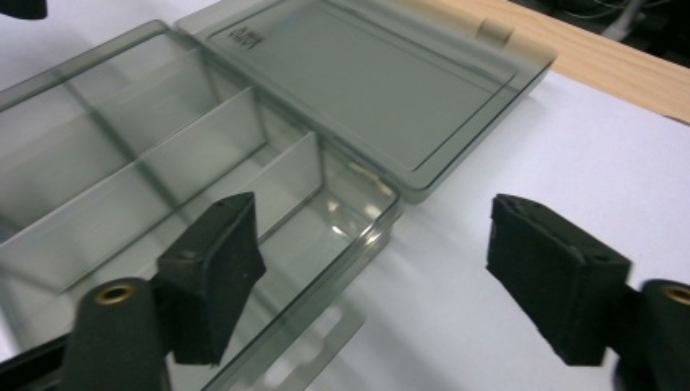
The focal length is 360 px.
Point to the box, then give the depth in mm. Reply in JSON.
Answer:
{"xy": [163, 163], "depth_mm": 164}

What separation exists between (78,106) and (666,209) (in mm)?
326

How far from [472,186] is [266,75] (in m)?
0.157

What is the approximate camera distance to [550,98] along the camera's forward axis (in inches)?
8.74

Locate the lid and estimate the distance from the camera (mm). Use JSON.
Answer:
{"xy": [366, 80], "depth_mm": 240}

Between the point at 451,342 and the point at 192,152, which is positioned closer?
the point at 451,342

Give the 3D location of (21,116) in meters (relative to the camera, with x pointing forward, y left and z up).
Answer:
(0.192, 0.177, 0.043)

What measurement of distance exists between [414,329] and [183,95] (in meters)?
0.179

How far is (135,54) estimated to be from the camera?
0.216m

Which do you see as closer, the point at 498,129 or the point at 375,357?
the point at 375,357

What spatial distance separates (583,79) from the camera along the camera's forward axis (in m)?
0.265

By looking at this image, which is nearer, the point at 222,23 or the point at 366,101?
the point at 366,101

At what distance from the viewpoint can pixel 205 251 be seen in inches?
2.69

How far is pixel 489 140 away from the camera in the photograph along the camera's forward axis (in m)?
0.205

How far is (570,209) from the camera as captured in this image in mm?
178

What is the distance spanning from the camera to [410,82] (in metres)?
0.236

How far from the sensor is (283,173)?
156mm

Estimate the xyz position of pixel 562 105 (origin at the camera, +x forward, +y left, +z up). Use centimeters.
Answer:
(21.8, -13.5, 5.6)

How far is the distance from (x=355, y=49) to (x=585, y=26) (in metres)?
1.485
